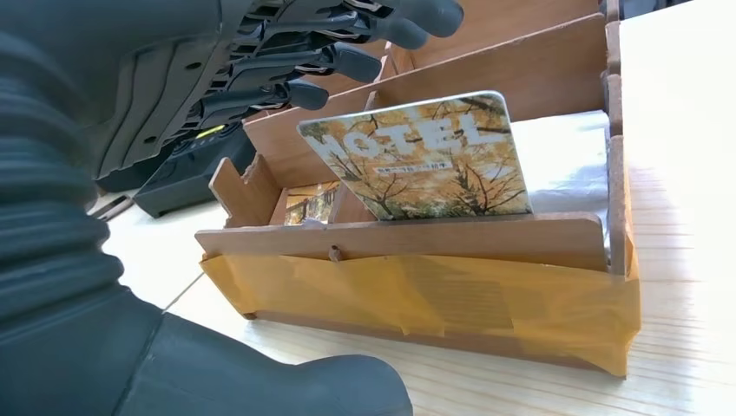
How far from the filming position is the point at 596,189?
0.121 meters

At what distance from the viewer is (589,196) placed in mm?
122

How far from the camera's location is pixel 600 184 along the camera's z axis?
0.396 feet

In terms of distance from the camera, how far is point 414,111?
0.082 m
